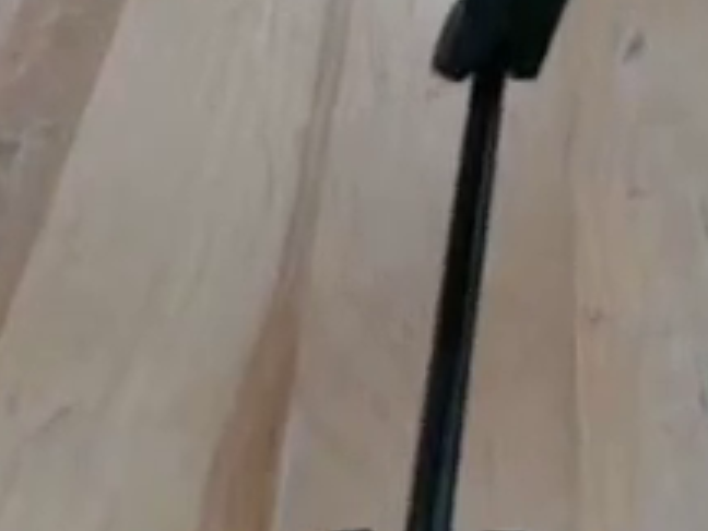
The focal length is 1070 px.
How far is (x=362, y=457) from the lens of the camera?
159mm

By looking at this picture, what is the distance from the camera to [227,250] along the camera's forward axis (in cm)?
18.5

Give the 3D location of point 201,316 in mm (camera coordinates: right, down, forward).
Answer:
(-25, 9, 174)

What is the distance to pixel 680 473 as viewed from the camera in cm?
16.4

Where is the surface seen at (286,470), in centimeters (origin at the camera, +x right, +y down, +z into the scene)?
(-1.0, 3.1, 15.6)

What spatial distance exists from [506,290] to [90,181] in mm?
77

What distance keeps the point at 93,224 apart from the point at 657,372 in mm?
100

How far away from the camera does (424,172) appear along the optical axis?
0.672ft

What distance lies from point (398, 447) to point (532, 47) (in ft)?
0.201

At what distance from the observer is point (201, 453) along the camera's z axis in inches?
6.14

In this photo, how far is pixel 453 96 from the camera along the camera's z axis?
0.221m

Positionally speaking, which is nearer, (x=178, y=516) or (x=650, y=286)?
(x=178, y=516)

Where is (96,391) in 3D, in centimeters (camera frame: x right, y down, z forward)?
(-4.0, 2.0, 16.1)

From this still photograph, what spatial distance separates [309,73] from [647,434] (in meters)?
0.101

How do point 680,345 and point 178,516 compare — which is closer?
point 178,516

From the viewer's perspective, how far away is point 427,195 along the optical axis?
0.659 feet

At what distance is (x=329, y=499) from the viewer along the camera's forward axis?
6.02 inches

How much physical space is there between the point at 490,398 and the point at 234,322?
0.044m

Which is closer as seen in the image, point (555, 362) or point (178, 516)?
point (178, 516)

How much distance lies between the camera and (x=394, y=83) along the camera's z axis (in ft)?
0.729

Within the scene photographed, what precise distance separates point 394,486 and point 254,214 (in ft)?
0.197
